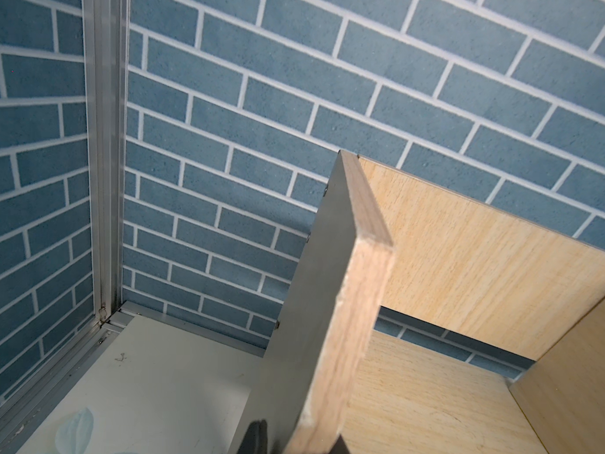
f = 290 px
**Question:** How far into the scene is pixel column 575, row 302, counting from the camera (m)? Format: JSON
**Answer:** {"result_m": 0.201}

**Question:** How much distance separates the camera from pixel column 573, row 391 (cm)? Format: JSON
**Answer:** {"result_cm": 19.0}

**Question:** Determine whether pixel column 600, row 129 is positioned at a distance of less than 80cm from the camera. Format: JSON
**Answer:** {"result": true}

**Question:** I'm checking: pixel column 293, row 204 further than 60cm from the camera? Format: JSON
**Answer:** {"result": false}

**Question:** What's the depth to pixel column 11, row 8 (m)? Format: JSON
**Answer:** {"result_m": 0.268}

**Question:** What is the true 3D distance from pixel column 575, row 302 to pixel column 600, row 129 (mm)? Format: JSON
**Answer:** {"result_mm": 269}

